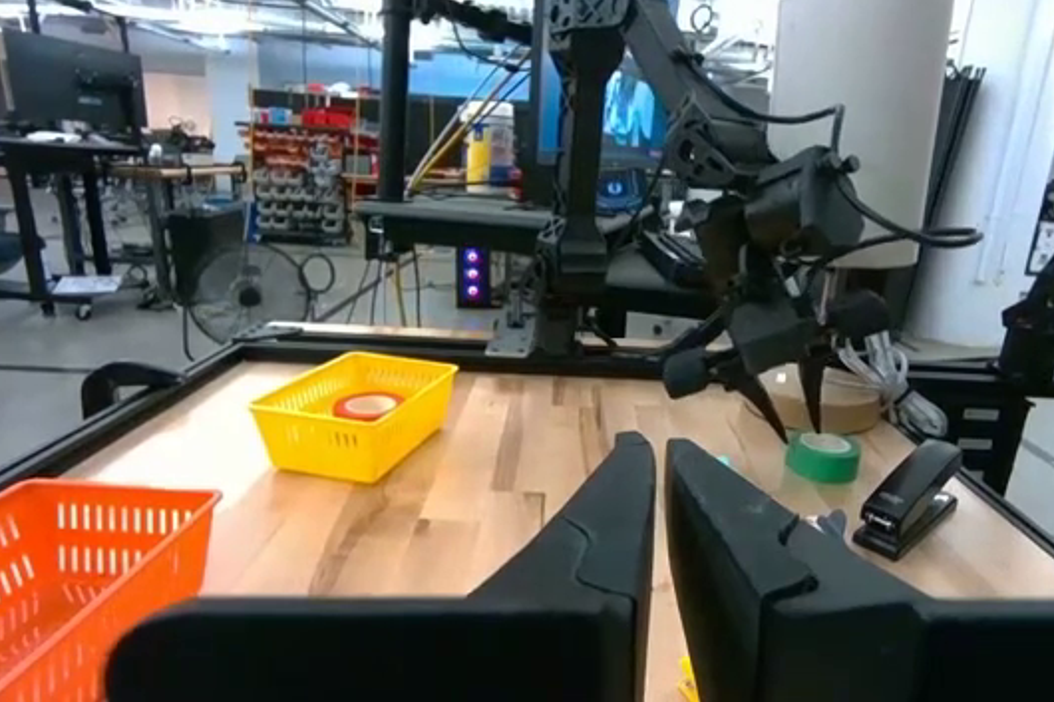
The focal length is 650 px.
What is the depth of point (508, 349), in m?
0.74
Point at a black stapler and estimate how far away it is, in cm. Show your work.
Position in the image: (909, 504)
Endpoints: (889, 477), (935, 524)
Size in the image = √((935 - 889)² + (524 - 477)²) = 66 px
True size ≈ 4.6 cm
Distance = focal length · true size / size in the image = 650 · 4.6 / 66 = 45.3 cm
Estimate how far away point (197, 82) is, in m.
3.66
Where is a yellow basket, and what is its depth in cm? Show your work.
Position in the image: (319, 444)
Endpoints: (253, 403), (439, 427)
Size in the image = √((439 - 253)² + (427 - 403)²) = 188 px
True size ≈ 14.3 cm
Distance = focal length · true size / size in the image = 650 · 14.3 / 188 = 49.4 cm
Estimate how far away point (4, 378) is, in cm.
224.8
